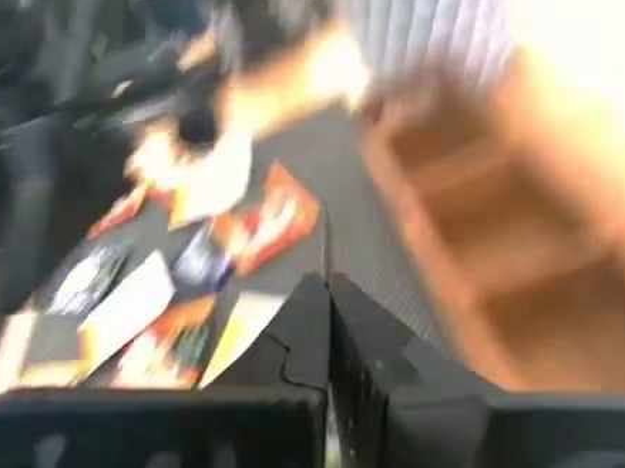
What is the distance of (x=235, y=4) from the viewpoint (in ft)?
1.77

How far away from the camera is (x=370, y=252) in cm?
31.2

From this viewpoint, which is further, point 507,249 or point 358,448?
point 507,249

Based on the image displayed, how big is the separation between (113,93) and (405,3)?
20.1 centimetres

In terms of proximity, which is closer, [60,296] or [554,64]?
[554,64]

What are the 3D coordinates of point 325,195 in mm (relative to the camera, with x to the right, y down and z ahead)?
(9, -31, 372)

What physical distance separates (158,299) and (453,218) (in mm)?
231

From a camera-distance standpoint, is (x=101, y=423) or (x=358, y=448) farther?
(x=358, y=448)

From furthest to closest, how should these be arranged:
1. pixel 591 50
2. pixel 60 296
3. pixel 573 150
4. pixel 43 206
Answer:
1. pixel 60 296
2. pixel 591 50
3. pixel 573 150
4. pixel 43 206

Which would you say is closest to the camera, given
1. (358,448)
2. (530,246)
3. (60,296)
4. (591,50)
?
(358,448)

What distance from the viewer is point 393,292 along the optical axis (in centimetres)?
28.2

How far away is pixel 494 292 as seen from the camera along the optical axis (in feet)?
0.70

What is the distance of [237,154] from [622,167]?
32.4 cm

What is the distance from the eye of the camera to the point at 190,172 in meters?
0.48

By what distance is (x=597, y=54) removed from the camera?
1.156ft

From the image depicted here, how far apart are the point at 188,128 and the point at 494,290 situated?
0.545ft

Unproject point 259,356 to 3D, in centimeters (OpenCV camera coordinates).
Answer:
(-0.8, 1.8, 6.8)

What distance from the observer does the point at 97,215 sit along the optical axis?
22.7 centimetres

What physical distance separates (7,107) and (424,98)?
0.828ft

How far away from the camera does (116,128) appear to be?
8.74 inches

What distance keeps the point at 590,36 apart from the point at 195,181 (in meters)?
0.36

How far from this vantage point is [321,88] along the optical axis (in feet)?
1.62

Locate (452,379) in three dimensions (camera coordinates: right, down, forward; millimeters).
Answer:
(19, 20, 64)
